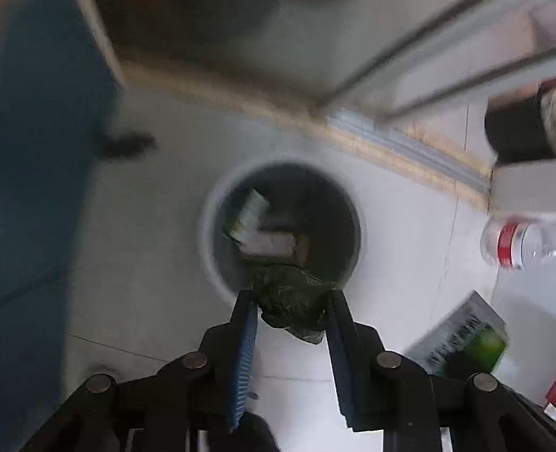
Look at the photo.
farther from camera: pixel (x=305, y=21) or pixel (x=431, y=181)?
(A) pixel (x=305, y=21)
(B) pixel (x=431, y=181)
-> (B)
what is distance of pixel (x=535, y=204) to the camera
(A) 59.3 inches
(B) 28.4 inches
-> (B)
Camera-to-pixel (x=334, y=197) range?
(A) 19.9 inches
(B) 13.7 inches
(C) 28.9 inches
-> (A)
What's the z-distance of pixel (x=37, y=180) from the camera?
(A) 5.7 inches
(B) 8.1 inches
(C) 11.5 inches
(D) 4.1 inches
-> (C)
Distance of pixel (x=305, y=21) relative to pixel (x=404, y=86)?
(A) 45.7 inches
(B) 21.2 inches
(C) 9.8 inches
-> (C)
What distance is pixel (x=404, y=86) from the camera at?
(A) 12.1 inches
(B) 3.9 inches
(C) 6.9 inches
(D) 21.2 inches
-> (D)
From where this photo was taken, how far away is pixel (x=204, y=1)?
(A) 31.6 inches
(B) 3.6 inches
(C) 15.4 inches
(D) 7.5 inches
-> (C)
